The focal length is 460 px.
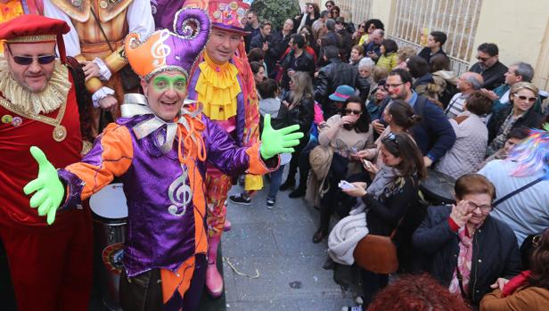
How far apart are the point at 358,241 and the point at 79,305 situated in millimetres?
1912

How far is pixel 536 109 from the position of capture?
13.8 feet

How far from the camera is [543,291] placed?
2117mm

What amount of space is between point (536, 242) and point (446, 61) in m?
4.04

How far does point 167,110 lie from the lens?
2.17m

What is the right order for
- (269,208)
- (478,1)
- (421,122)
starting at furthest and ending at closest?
(478,1)
(269,208)
(421,122)

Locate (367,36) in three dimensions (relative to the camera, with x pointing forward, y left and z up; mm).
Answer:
(9133, -1859, 2383)

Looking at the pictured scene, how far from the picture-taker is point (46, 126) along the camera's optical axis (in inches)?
96.0

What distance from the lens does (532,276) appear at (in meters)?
2.22

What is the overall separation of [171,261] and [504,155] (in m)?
2.64

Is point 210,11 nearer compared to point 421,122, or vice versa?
point 210,11

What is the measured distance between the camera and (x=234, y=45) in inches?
113

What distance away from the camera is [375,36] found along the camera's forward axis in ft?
26.4

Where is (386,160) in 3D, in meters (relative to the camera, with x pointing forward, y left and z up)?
(3.21, -0.79, -0.04)

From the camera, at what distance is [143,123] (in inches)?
84.4

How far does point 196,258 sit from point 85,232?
2.67 feet

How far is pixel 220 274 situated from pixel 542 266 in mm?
2244

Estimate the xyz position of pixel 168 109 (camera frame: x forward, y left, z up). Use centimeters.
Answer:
(217, 50, 22)

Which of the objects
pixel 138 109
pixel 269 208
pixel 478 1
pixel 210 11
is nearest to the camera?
pixel 138 109

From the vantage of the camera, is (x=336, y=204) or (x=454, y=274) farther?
(x=336, y=204)

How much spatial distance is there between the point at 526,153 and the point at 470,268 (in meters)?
0.93

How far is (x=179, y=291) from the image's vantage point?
2.36 metres

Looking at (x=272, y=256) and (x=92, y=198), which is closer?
(x=92, y=198)
